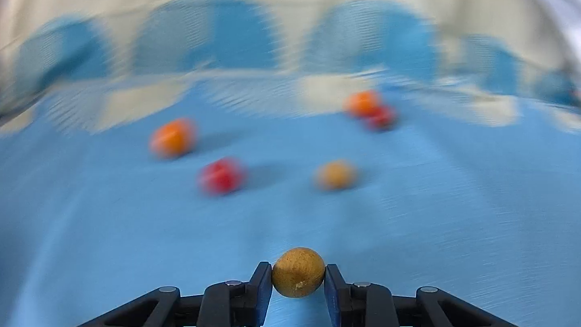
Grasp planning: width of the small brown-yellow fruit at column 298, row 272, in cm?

2.5 cm

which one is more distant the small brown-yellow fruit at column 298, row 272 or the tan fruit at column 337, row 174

the tan fruit

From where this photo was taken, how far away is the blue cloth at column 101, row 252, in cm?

19.5 cm

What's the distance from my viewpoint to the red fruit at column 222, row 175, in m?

0.245 m

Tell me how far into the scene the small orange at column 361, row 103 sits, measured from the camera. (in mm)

364 mm

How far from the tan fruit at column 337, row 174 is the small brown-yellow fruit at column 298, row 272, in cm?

14.2 cm

